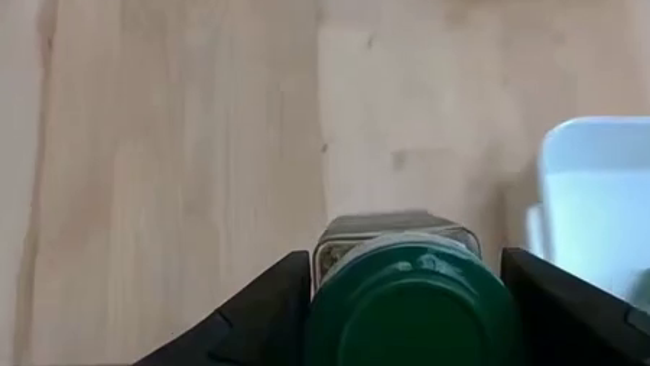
Prompt: please estimate depth for point column 114, row 345
Answer in m.
Response: around 0.29m

Prompt: Give me the range from the camera to point column 36, row 321. Answer in m.
Response: around 0.30m

Prompt: If you stretched a string from point column 52, row 181 straight to point column 114, row 345, how long would it be? Answer in m.
Response: around 0.12m

Prompt: How far are point column 308, row 264 and point column 215, row 31 from each other? Answer in m.
Response: around 0.29m

Prompt: farther from camera: point column 52, row 181 than point column 308, row 264? Answer yes or no.
Response: yes

